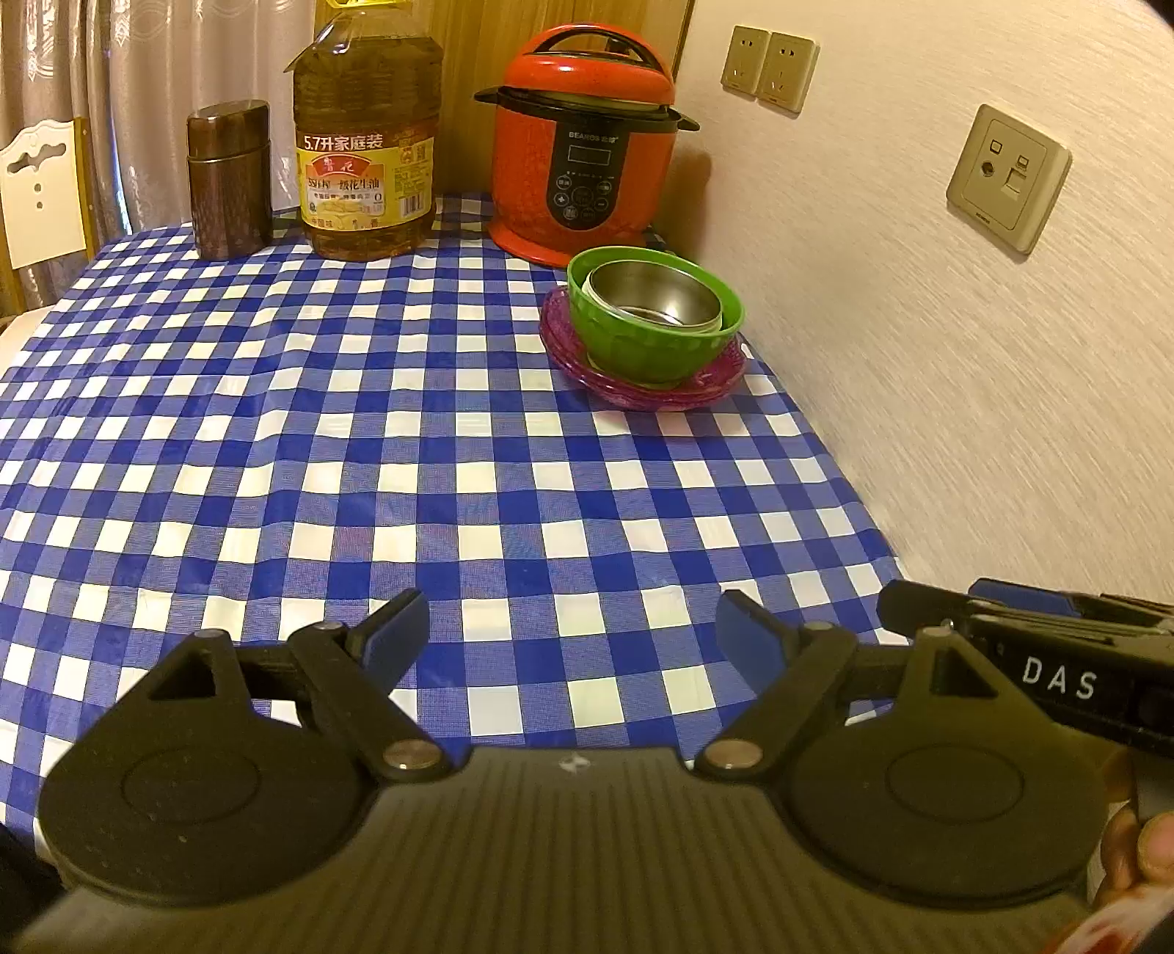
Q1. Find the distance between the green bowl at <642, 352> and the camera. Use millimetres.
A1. 399 millimetres

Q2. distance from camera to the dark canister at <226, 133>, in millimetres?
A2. 459 millimetres

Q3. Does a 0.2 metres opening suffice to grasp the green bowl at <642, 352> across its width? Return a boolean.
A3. true

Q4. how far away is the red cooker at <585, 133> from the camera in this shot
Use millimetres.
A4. 492 millimetres

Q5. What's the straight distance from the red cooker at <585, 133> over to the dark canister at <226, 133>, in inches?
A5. 16.7 inches

